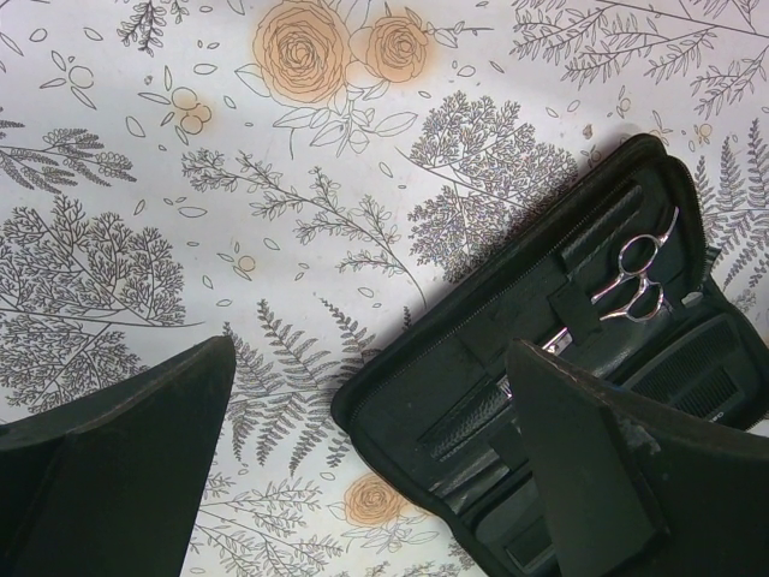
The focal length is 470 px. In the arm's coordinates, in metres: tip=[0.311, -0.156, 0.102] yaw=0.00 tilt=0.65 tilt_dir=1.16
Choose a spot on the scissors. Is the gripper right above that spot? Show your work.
Scissors: at (626, 273)
Where the gripper would land: (322, 282)
Offset right in the picture ≈ 0.160 m
Offset up in the picture ≈ -0.001 m
Picture right, in the arm's axes = (cos(yaw), sin(yaw)) = (cos(0.00), sin(0.00)) = (1.000, 0.000)
Picture up, in the arm's axes = (-sin(yaw), cos(yaw)) = (0.000, 1.000)
Move = offset right × picture right + offset up × picture up = 0.160 × (1.000, 0.000) + (-0.001) × (0.000, 1.000) = (0.160, -0.001) m
Goal = tip + move = (0.311, -0.156) + (0.160, -0.001) = (0.471, -0.157) m
Distance to move = √(0.160² + (-0.001)²) = 0.160 m
Lined up (within 0.02 m)? 0.160 ≥ 0.02, so no
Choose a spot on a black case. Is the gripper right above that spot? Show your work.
Black case: at (425, 414)
Where the gripper would land: (322, 282)
Offset right in the picture ≈ 0.052 m
Offset up in the picture ≈ -0.075 m
Picture right, in the arm's axes = (cos(yaw), sin(yaw)) = (cos(0.00), sin(0.00)) = (1.000, 0.000)
Picture up, in the arm's axes = (-sin(yaw), cos(yaw)) = (0.000, 1.000)
Move = offset right × picture right + offset up × picture up = 0.052 × (1.000, 0.000) + (-0.075) × (0.000, 1.000) = (0.052, -0.075) m
Goal = tip + move = (0.311, -0.156) + (0.052, -0.075) = (0.363, -0.231) m
Distance to move = √(0.052² + (-0.075)²) = 0.091 m
Lined up (within 0.02 m)? 0.091 ≥ 0.02, so no
